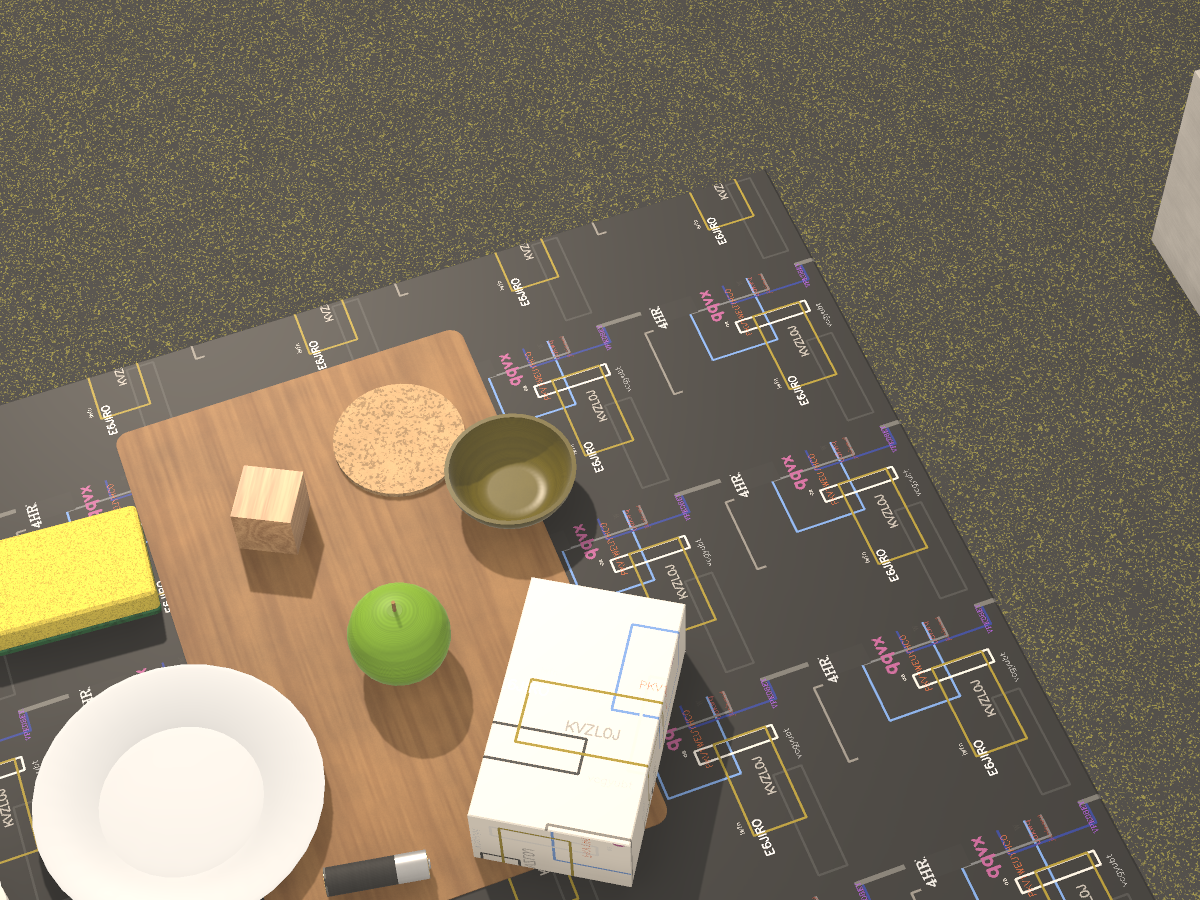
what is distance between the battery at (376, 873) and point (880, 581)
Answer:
0.39 meters
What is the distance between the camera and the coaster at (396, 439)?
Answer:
1.74 meters
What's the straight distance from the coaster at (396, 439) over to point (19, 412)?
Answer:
0.27 meters
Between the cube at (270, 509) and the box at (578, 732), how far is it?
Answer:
0.27 meters
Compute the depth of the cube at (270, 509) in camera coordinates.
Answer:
1.66 meters
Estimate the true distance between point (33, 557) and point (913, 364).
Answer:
1.11 meters
